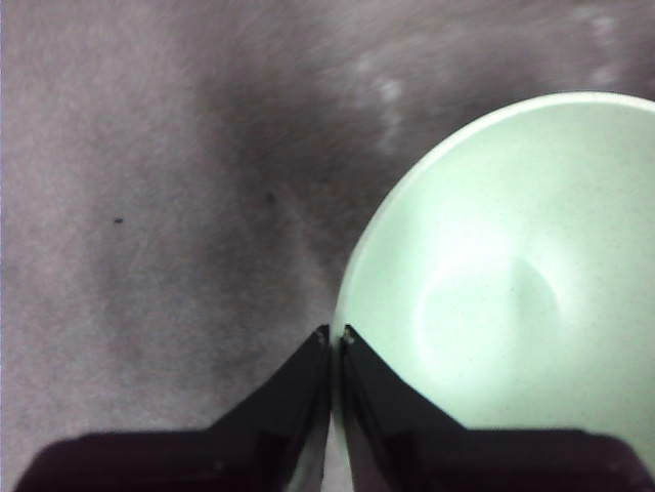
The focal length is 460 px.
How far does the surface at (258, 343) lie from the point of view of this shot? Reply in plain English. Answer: It's roughly 8.9 in from the lens.
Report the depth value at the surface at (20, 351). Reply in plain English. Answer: That's 8.6 in.
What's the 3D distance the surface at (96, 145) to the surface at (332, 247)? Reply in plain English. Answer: The distance is about 5.1 in.
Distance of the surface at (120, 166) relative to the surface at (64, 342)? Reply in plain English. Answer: They're about 3.5 in apart.
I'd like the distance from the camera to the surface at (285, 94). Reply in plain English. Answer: That's 9.5 in.
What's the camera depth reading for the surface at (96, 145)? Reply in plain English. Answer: Roughly 9.2 in.
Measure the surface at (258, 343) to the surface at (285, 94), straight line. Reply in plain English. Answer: About 5.0 in, straight-line.
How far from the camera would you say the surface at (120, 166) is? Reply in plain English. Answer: Estimated at 9.2 in.
